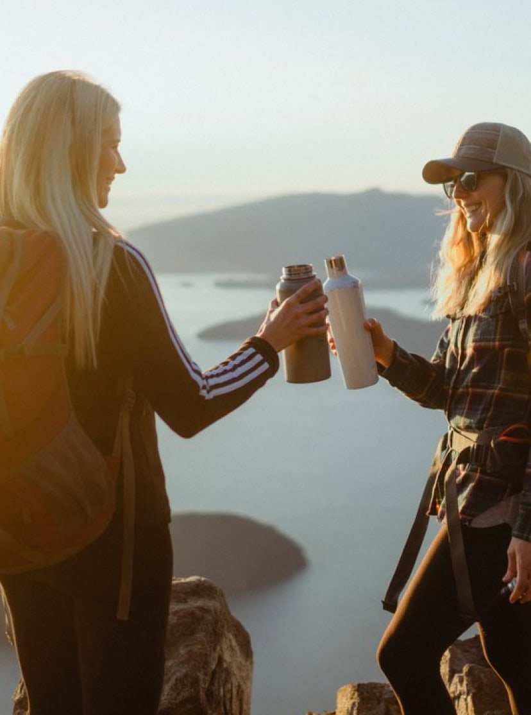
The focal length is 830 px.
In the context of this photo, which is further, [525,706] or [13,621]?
[525,706]

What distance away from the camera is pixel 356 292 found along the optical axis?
7.59 feet

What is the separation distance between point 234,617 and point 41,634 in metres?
1.84

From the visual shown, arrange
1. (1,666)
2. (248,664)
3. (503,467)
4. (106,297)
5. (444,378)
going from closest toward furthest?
1. (106,297)
2. (503,467)
3. (444,378)
4. (248,664)
5. (1,666)

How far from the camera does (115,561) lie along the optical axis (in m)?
1.76

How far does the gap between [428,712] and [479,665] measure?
1441 mm

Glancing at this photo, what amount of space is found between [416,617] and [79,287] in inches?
50.9

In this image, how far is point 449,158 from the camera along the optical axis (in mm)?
2371

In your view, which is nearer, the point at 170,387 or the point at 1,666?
the point at 170,387

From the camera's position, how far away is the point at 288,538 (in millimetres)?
26984

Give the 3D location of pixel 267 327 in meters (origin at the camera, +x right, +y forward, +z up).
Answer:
(0.01, 2.04, 0.07)

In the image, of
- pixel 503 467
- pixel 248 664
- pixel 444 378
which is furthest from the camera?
pixel 248 664

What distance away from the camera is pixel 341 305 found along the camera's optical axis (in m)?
2.31

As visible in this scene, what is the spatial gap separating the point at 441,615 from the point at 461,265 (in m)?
1.02

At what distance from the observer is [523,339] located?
7.13 ft

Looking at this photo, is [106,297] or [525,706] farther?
[525,706]

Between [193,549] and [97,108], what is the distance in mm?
22908

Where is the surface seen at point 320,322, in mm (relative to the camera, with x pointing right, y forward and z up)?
(141, 2117, 89)

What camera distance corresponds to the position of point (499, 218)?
2.29 m

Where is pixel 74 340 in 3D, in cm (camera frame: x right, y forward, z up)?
(-38, 166, 3)

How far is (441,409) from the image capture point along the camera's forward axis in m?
2.58

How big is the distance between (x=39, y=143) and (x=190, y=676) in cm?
206

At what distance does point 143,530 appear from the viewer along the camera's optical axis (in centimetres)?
179
